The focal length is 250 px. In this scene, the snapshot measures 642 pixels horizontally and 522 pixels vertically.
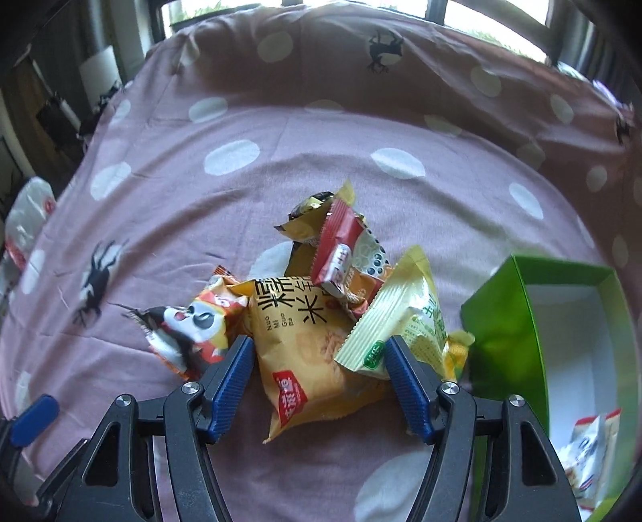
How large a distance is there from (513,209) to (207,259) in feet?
1.12

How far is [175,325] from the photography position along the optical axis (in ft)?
0.35

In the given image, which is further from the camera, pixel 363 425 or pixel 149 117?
pixel 149 117

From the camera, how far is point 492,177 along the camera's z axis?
0.850 ft

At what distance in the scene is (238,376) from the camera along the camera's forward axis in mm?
91

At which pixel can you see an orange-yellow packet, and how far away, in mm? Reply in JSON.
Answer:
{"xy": [313, 353], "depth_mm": 113}

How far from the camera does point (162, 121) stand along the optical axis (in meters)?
0.29

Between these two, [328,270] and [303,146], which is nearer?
[328,270]

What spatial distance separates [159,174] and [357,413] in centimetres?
31.9

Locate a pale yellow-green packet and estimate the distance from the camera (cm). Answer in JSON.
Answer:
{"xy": [405, 317], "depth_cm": 12.3}

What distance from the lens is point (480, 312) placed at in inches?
5.58

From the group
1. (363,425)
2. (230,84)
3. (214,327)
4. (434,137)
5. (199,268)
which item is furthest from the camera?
(230,84)

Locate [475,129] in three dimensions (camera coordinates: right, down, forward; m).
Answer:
(0.270, -0.251, 0.311)

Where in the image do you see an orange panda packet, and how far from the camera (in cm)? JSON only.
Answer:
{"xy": [193, 325], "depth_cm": 10.6}

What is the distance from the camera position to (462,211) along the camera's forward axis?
0.22 meters

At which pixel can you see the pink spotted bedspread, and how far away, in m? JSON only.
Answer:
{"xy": [281, 136], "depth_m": 0.276}

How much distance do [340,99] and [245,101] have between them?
0.16 metres

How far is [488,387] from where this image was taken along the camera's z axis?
0.392 feet

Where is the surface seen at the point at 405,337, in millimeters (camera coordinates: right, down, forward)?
(43, 32, 117)

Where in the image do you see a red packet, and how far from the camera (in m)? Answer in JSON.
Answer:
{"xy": [340, 248], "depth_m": 0.129}

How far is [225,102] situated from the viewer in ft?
1.07

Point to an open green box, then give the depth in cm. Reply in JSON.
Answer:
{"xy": [505, 321], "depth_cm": 11.4}

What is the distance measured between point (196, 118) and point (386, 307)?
399 mm
